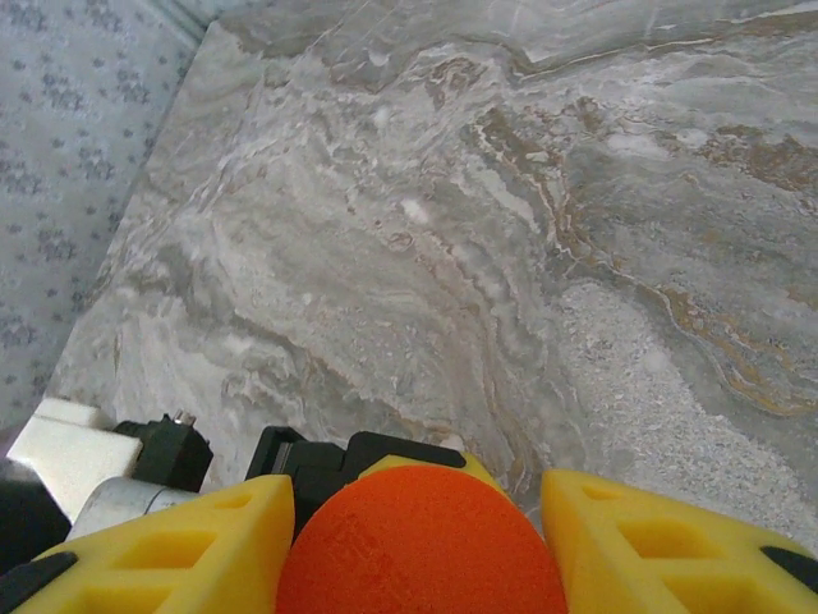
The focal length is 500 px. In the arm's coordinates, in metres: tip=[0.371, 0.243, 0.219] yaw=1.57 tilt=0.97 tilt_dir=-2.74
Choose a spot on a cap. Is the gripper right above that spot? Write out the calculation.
Cap: at (422, 549)
Going straight down, the gripper lands at: (416, 496)
Error right in the picture ≈ 0.005 m
Error up in the picture ≈ -0.009 m
Picture right, in the arm's axes = (cos(yaw), sin(yaw)) = (cos(1.57), sin(1.57)) = (0.001, 1.000)
Picture up, in the arm's axes = (-sin(yaw), cos(yaw)) = (-1.000, 0.001)
Move = error right × picture right + error up × picture up = 0.005 × (0.001, 1.000) + (-0.009) × (-1.000, 0.001) = (0.009, 0.005) m
Target = tip + move = (0.371, 0.243) + (0.009, 0.005) = (0.380, 0.248) m
Distance to move = √(0.009² + 0.005²) = 0.010 m
Lined up (within 0.02 m)? 0.010 < 0.02, so yes
